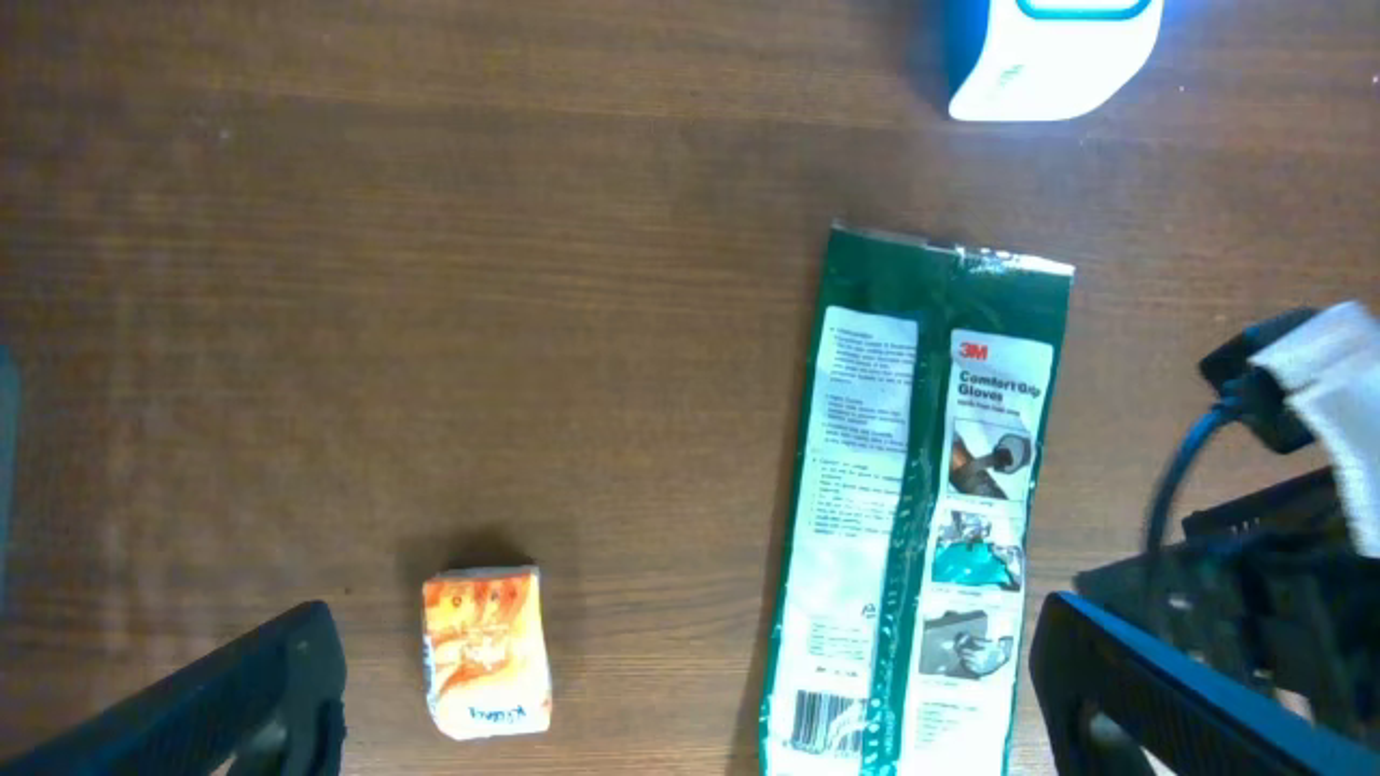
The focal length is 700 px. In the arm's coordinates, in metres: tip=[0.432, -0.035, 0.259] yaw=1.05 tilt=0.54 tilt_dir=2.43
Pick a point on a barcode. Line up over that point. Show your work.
Barcode: at (826, 733)
Spot straight below the gripper: (630, 494)
Offset right in the image ≈ 0.102 m
Offset up in the image ≈ -0.121 m
Image right, in the arm's axes = (cos(yaw), sin(yaw)) = (cos(1.05), sin(1.05)) = (0.498, 0.867)
Image up, in the arm's axes = (-sin(yaw), cos(yaw)) = (-0.867, 0.498)
Move = offset right · image right + offset up · image up = 0.102 · (0.498, 0.867) + (-0.121) · (-0.867, 0.498) = (0.156, 0.028) m
Target = tip + move = (0.432, -0.035) + (0.156, 0.028) = (0.588, -0.007) m
Distance to move = √(0.156² + 0.028²) = 0.158 m
Lined up to begin with (within 0.02 m)? 0.158 ≥ 0.02, so no
